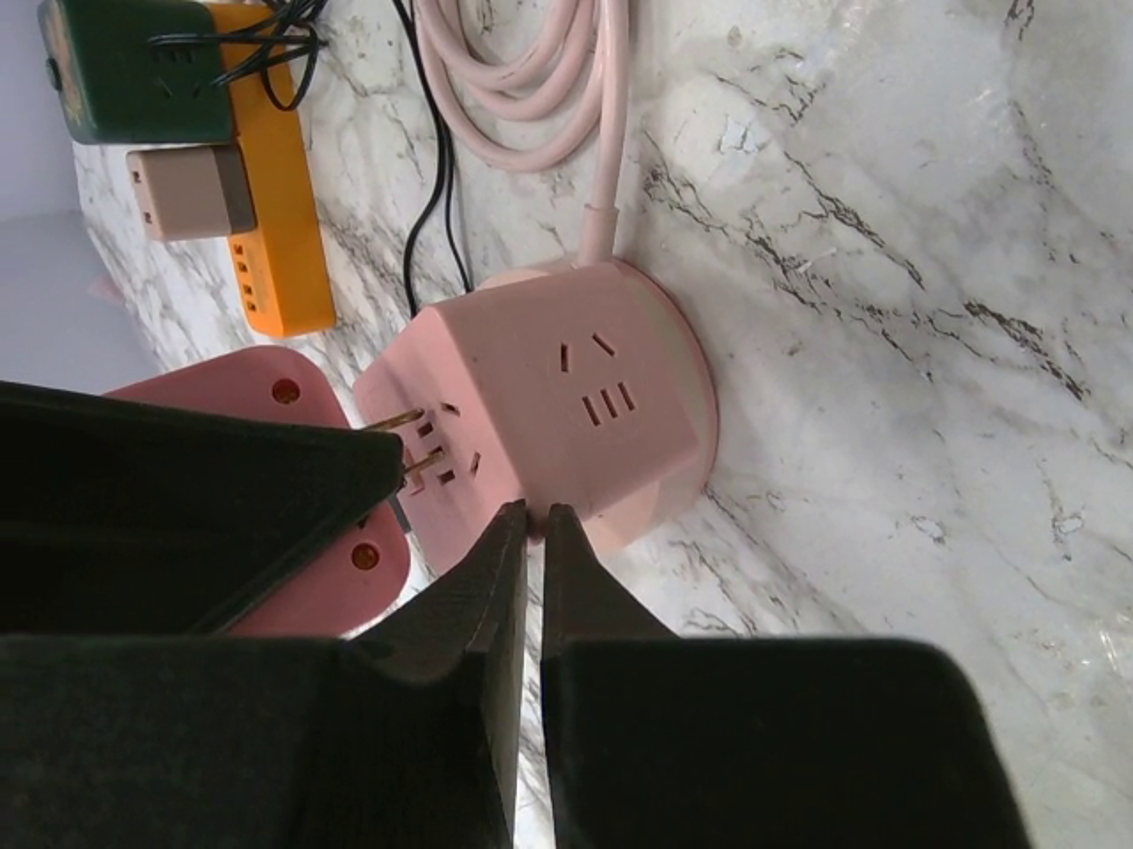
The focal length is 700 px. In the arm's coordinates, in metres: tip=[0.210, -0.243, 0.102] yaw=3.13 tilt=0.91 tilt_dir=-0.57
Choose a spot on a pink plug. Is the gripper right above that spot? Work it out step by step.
Pink plug: pixel (560, 384)
Going straight down, the gripper lands at: (615, 484)
Offset right in the picture: about -0.014 m
Offset up in the picture: about 0.022 m
Picture right, in the arm's axes = (cos(yaw), sin(yaw)) = (cos(3.13), sin(3.13)) = (-1.000, 0.012)
Picture up, in the arm's axes = (-sin(yaw), cos(yaw)) = (-0.012, -1.000)
Move = offset right * picture right + offset up * picture up = -0.014 * (-1.000, 0.012) + 0.022 * (-0.012, -1.000) = (0.014, -0.022) m
Goal = tip + move = (0.210, -0.243) + (0.014, -0.022) = (0.224, -0.265) m
Length of the move = sqrt(0.014^2 + (-0.022)^2) = 0.026 m
Lined up (within 0.02 m)? 0.026 >= 0.02, so no
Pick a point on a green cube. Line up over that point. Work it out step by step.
Green cube: pixel (128, 92)
Going straight down, the gripper lands at: (615, 484)
Offset right in the picture: about -0.264 m
Offset up in the picture: about 0.088 m
Picture right, in the arm's axes = (cos(yaw), sin(yaw)) = (cos(3.13), sin(3.13)) = (-1.000, 0.012)
Picture up, in the arm's axes = (-sin(yaw), cos(yaw)) = (-0.012, -1.000)
Move = offset right * picture right + offset up * picture up = -0.264 * (-1.000, 0.012) + 0.088 * (-0.012, -1.000) = (0.263, -0.091) m
Goal = tip + move = (0.210, -0.243) + (0.263, -0.091) = (0.473, -0.334) m
Length of the move = sqrt(0.263^2 + (-0.091)^2) = 0.278 m
Lined up before moving (within 0.02 m)? 0.278 >= 0.02, so no
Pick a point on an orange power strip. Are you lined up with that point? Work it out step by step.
Orange power strip: pixel (277, 257)
Going straight down, the gripper lands at: (615, 484)
Offset right in the picture: about -0.269 m
Offset up in the picture: about 0.012 m
Picture right, in the arm's axes = (cos(yaw), sin(yaw)) = (cos(3.13), sin(3.13)) = (-1.000, 0.012)
Picture up, in the arm's axes = (-sin(yaw), cos(yaw)) = (-0.012, -1.000)
Move = offset right * picture right + offset up * picture up = -0.269 * (-1.000, 0.012) + 0.012 * (-0.012, -1.000) = (0.269, -0.015) m
Goal = tip + move = (0.210, -0.243) + (0.269, -0.015) = (0.479, -0.258) m
Length of the move = sqrt(0.269^2 + (-0.015)^2) = 0.269 m
Lined up (within 0.02 m)? 0.269 >= 0.02, so no
